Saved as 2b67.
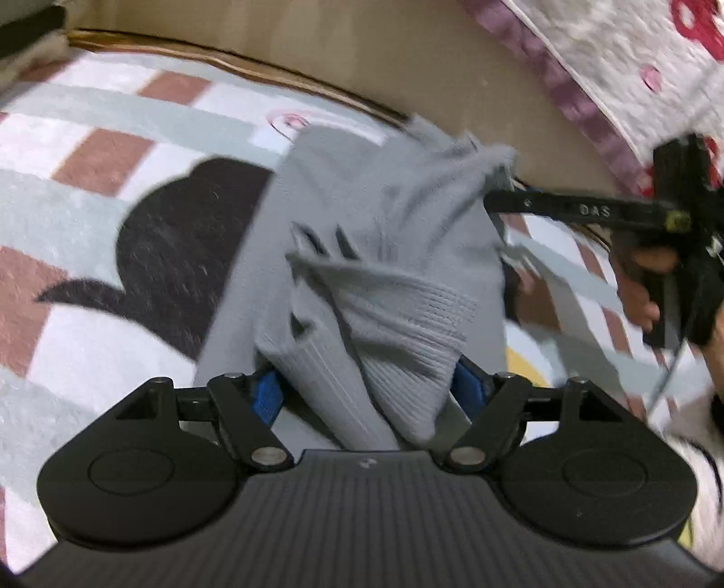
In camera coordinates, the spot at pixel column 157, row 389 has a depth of 8 centimeters.
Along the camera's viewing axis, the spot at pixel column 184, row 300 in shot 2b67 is 17 centimeters out.
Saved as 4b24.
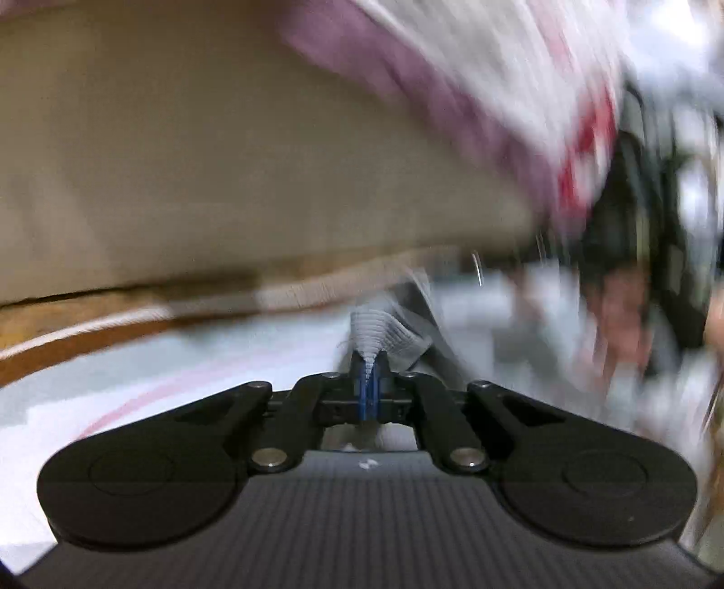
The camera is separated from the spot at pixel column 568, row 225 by 51 centimeters.
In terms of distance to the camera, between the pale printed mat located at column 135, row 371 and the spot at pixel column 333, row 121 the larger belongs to the spot at pixel column 333, row 121.
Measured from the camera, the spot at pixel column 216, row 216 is 21 centimeters away.
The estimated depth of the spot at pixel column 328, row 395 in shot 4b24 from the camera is 10 centimeters.
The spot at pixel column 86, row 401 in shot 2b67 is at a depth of 12 centimeters.
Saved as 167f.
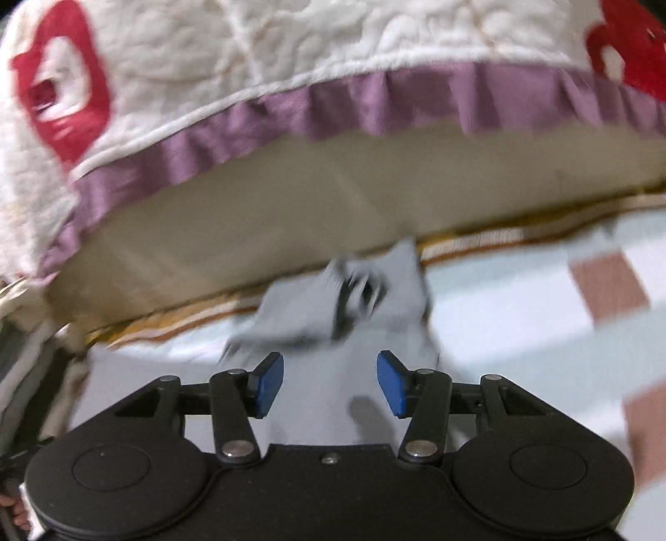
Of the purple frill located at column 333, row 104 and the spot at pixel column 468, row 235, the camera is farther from the spot at pixel column 468, row 235.
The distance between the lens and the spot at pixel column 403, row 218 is 29 centimeters.
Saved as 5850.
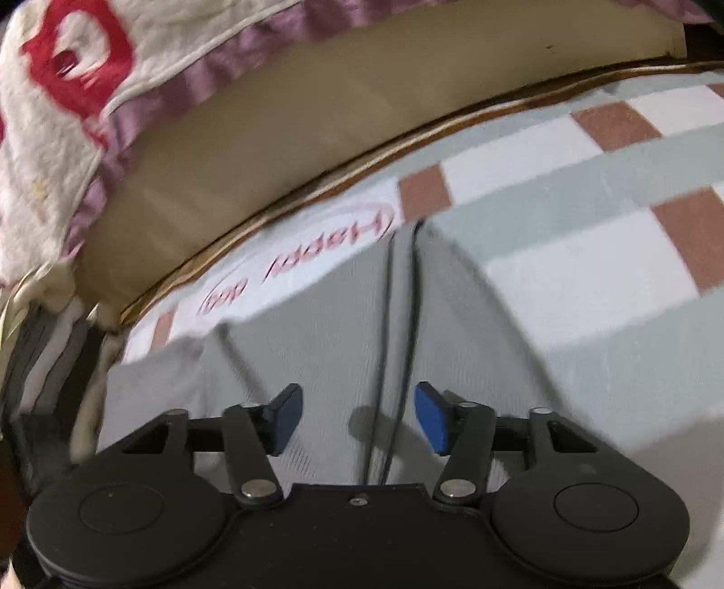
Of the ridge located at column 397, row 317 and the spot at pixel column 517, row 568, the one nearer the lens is the spot at pixel column 517, row 568.
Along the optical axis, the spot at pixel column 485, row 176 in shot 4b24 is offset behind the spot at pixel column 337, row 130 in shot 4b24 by 8 centimeters.
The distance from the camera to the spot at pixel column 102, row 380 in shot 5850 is 51 centimeters.
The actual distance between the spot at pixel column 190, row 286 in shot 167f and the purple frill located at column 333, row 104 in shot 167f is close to 33 centimeters.
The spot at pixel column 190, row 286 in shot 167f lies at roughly 42 centimeters from the camera.
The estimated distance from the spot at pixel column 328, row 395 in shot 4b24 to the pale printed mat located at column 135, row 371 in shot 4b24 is 16 centimeters.
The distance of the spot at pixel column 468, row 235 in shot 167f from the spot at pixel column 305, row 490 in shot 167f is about 29 centimeters.
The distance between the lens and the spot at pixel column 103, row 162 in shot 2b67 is 18 centimeters.
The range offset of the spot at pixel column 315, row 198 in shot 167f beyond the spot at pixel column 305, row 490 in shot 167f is 24 centimeters.
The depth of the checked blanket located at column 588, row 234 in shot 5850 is 17 centimeters.
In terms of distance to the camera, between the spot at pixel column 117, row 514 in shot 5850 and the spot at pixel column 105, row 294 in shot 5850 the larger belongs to the spot at pixel column 105, row 294 in shot 5850.
